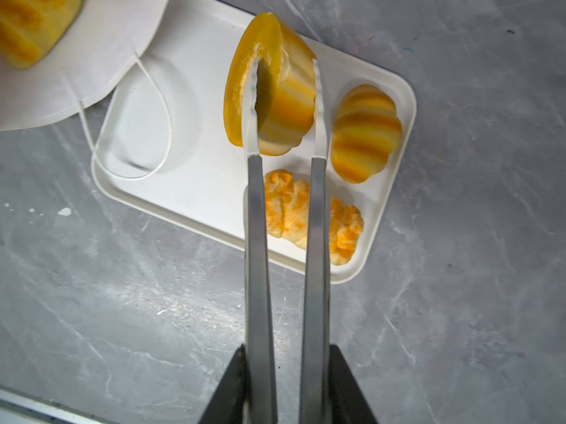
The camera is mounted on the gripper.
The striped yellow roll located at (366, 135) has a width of 6.3 cm.
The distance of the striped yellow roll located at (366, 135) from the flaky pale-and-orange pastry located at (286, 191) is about 8.8 cm.
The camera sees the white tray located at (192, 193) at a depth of 27.4 cm.
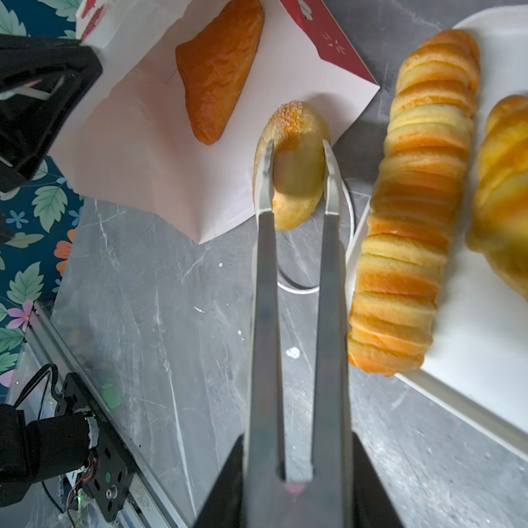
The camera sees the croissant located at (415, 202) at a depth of 18.3 cm.
